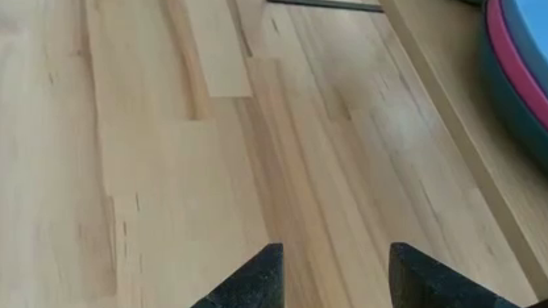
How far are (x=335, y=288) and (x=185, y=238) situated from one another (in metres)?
0.121

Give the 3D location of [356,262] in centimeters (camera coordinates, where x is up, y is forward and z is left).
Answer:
(-9.0, 34.1, -6.8)

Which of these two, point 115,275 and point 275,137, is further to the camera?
point 275,137

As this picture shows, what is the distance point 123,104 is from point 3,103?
0.084 meters

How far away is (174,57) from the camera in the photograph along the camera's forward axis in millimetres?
413

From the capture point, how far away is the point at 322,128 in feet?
1.358

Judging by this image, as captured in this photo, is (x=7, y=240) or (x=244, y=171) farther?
(x=244, y=171)

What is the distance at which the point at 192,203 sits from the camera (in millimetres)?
333

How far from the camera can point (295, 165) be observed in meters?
0.380

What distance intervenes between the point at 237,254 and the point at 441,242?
19.1 cm

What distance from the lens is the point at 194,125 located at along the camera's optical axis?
1.228 ft

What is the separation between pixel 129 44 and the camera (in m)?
0.407

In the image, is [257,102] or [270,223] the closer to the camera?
[270,223]

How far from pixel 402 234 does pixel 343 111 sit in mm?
141

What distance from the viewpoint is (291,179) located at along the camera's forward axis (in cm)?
37.0

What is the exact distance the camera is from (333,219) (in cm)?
35.9

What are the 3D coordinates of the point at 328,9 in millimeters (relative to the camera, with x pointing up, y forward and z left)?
(174, 526, -68)

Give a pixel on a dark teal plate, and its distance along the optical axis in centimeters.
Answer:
(542,144), 20.9 centimeters
